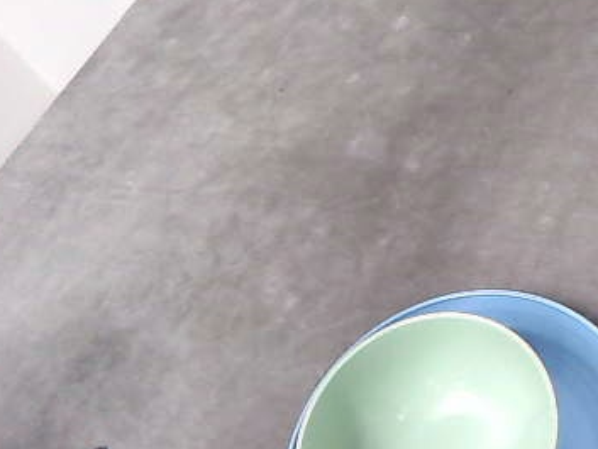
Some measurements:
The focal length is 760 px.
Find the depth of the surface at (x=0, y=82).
About 142.5 centimetres.
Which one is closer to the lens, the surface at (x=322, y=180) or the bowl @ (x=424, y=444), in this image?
The bowl @ (x=424, y=444).
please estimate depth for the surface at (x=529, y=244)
About 46.9 centimetres.
